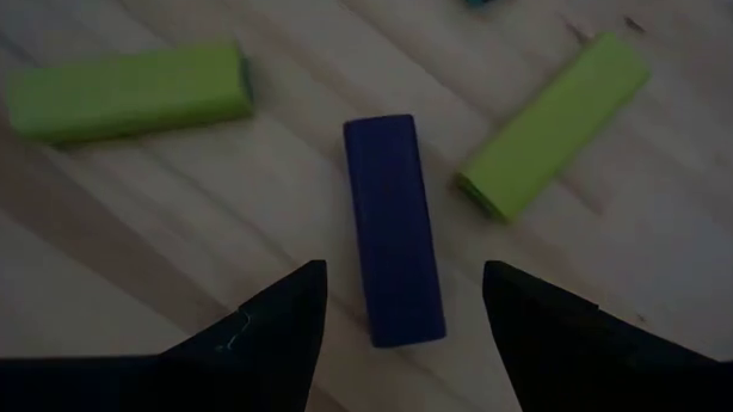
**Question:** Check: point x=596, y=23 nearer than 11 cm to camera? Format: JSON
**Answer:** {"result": false}

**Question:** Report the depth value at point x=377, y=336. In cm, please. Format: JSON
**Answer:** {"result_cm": 12.3}

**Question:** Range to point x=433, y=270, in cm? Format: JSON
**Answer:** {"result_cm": 12.8}

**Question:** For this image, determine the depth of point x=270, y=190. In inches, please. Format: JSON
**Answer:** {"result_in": 5.6}

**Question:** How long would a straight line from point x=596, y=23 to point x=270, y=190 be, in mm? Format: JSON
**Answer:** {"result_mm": 144}

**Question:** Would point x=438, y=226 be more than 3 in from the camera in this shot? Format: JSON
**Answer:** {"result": true}

